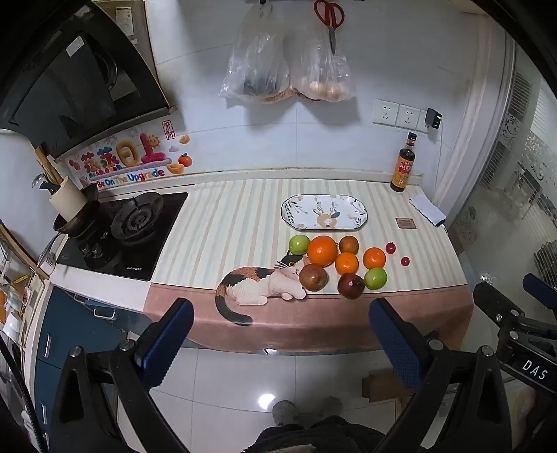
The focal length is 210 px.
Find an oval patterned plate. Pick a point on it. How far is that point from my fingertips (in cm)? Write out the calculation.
Where the fingertips would meet: at (279, 292), depth ≈ 13.1 cm
Oval patterned plate: at (306, 213), depth ≈ 67.4 cm
Ahead = object depth - fingertip depth = 67.4 - 13.1 = 54.3 cm
Right of the fingertips ≈ 8.4 cm
Down from the fingertips ≈ -11.0 cm
Straight-line distance = √(ahead² + right² + down²) = √(54.3² + 8.4² + (-11.0)²) = 56.0 cm
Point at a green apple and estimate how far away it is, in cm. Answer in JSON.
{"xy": [376, 277], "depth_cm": 48.0}
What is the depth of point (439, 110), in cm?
50.7
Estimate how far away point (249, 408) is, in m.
0.869
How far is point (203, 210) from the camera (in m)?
0.719
